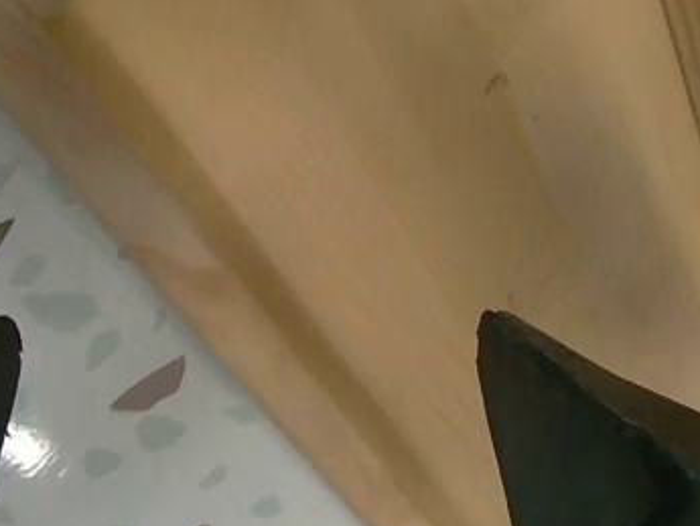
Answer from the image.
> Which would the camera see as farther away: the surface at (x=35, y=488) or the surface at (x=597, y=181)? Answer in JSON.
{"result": "surface at (x=597, y=181)"}
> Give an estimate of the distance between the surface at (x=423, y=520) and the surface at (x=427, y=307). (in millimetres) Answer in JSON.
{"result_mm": 76}
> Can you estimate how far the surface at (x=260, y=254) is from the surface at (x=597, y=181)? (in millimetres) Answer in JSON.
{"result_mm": 154}
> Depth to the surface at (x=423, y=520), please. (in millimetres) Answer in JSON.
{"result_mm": 271}
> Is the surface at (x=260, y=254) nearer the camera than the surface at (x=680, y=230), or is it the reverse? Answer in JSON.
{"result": "surface at (x=260, y=254)"}
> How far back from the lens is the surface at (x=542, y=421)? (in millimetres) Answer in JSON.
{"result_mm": 120}
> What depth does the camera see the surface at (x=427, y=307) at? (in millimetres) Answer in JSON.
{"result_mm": 305}
